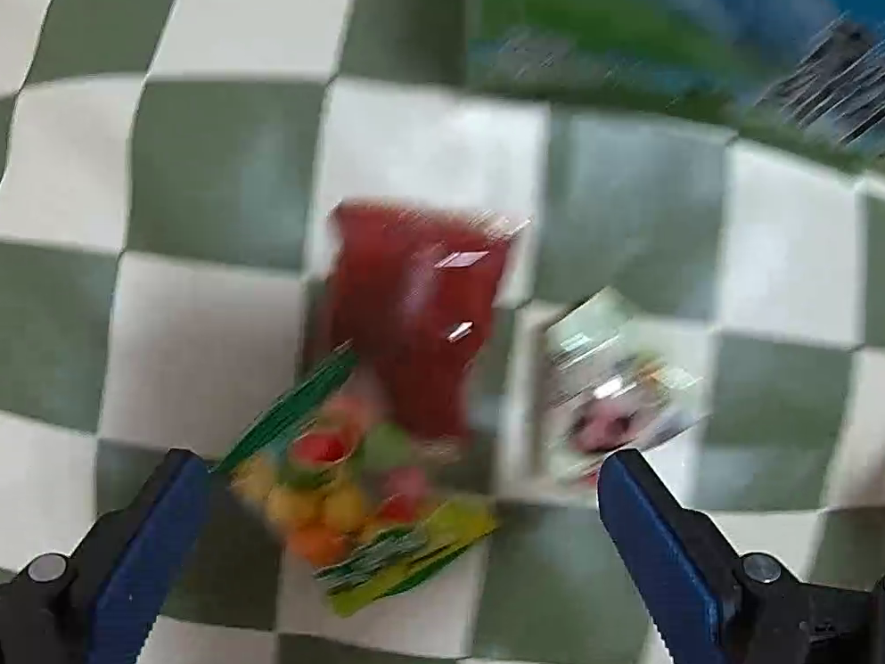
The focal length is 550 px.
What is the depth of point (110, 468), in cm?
19.2
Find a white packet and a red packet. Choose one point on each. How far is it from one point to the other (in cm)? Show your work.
White packet: at (610, 397), depth ≈ 17.9 cm
Red packet: at (418, 310), depth ≈ 18.1 cm
Difference across the image ≈ 7.4 cm
Depth difference = 18.1 - 17.9 = 0.2 cm
Straight-line distance = sqrt(difference across the image^2 + depth difference^2) = sqrt(7.4^2 + 0.2^2) = 7.4 cm
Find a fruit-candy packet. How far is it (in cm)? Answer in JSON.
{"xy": [348, 503], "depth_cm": 17.8}
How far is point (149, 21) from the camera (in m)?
0.19
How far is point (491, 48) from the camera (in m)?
0.17
